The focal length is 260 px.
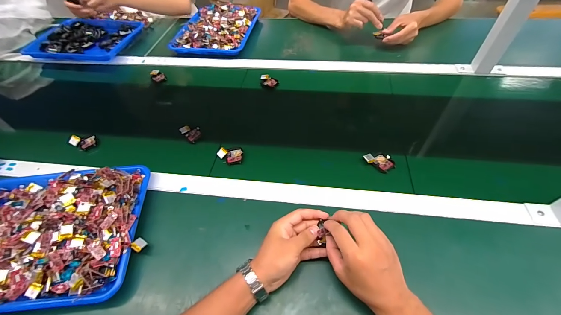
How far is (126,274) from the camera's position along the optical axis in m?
0.41

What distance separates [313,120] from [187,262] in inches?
23.37

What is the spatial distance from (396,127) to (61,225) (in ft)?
3.51

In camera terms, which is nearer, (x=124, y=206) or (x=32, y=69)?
(x=124, y=206)

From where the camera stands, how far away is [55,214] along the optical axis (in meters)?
0.43

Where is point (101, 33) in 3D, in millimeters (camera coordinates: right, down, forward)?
(-596, -412, 857)

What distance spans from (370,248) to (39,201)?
0.57 m

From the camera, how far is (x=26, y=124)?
126.7 cm

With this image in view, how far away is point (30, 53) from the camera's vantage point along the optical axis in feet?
2.63

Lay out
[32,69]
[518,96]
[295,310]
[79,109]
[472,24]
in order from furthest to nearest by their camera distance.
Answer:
[79,109], [32,69], [472,24], [518,96], [295,310]

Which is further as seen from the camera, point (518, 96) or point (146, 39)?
point (146, 39)

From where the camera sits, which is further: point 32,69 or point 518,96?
point 32,69

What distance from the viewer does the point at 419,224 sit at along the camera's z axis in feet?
1.43

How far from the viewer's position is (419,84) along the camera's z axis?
0.81 meters

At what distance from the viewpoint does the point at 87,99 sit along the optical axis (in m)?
1.59

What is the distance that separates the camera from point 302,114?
0.84 meters

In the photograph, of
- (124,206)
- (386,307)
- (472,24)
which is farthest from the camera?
(472,24)

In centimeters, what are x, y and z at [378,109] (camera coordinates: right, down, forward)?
(39.8, -19.6, 104.7)

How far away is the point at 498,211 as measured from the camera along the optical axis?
17.62 inches

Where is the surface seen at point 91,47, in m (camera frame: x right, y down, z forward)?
(-0.605, -0.353, 0.822)

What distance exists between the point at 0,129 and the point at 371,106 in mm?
1650

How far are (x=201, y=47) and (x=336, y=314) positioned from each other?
0.78 metres

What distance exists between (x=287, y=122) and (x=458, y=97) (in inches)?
20.54
